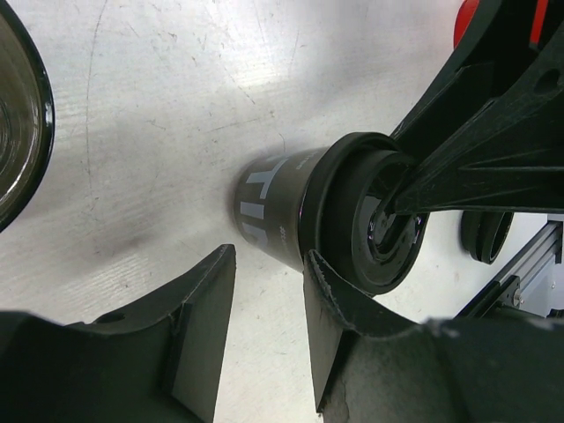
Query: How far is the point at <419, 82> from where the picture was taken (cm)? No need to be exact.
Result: 35 cm
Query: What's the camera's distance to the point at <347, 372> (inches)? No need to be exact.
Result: 2 in
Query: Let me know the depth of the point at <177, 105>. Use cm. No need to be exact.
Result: 21 cm
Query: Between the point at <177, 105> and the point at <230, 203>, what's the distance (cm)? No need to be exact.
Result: 7 cm
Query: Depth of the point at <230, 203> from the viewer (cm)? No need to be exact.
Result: 24 cm
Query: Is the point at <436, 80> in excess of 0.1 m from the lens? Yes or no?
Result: yes
